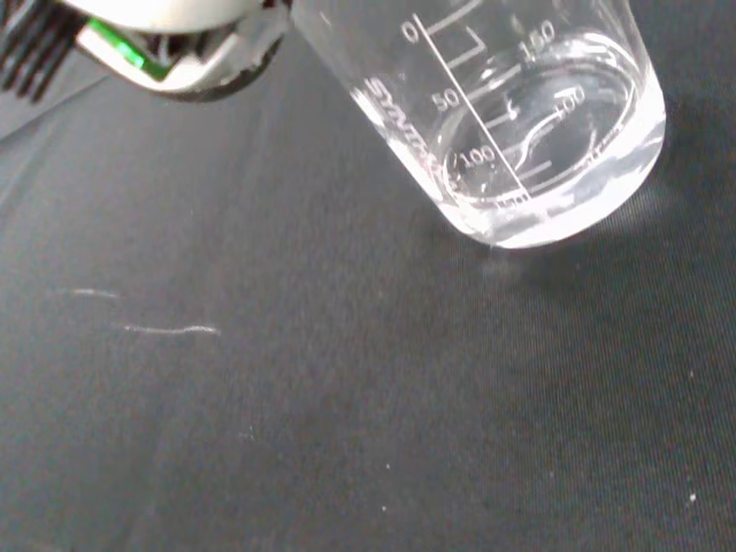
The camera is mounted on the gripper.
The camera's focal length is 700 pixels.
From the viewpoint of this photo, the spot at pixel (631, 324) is 158 millimeters away.
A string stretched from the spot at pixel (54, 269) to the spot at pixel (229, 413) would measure 187 millimeters.
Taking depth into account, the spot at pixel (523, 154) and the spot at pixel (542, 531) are 83 millimeters apart.
